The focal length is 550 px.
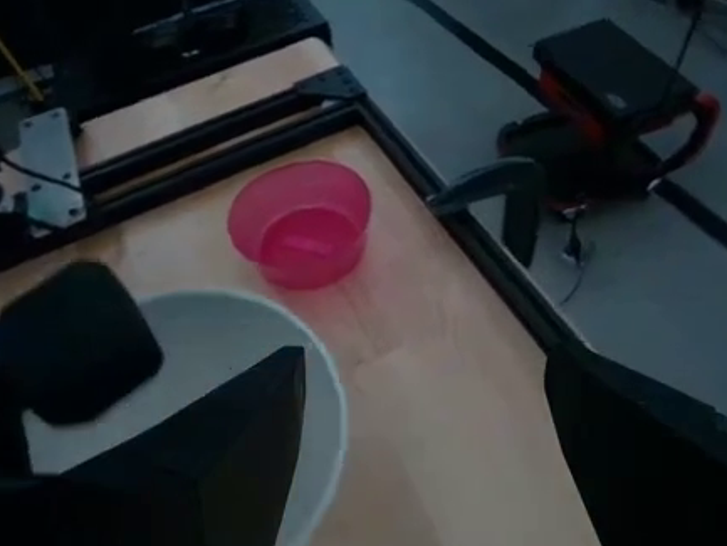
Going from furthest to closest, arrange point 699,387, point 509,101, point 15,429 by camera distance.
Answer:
point 509,101
point 699,387
point 15,429

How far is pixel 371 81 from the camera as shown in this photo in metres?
1.936

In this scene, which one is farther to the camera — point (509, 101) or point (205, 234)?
point (509, 101)

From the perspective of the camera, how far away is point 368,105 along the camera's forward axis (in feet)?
1.803

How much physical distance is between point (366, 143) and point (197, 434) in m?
0.494

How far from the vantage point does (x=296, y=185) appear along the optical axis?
48.5cm

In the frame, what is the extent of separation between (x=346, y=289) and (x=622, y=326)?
3.472 ft

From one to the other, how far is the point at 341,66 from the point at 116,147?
0.255 meters

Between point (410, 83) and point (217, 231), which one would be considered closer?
point (217, 231)

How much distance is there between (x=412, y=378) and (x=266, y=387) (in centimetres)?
31.2

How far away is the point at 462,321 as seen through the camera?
40.9 cm

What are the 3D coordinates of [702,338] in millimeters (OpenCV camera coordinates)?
(786, 152, 1242)

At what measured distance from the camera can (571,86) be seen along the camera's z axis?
1325 millimetres

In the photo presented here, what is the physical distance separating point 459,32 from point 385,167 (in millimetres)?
1786

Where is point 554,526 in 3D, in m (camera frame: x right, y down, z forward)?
(0.113, 0.150, 0.319)

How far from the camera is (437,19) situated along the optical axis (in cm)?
213.7

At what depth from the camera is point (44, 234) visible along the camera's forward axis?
0.493 m

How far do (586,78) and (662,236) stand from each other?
46.9 cm

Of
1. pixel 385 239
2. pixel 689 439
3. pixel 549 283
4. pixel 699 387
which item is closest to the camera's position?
pixel 689 439

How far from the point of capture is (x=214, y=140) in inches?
21.75

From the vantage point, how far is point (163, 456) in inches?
2.46

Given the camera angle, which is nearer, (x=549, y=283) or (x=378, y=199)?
(x=378, y=199)

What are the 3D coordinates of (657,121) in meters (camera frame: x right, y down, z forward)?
(0.684, -0.352, 1.247)
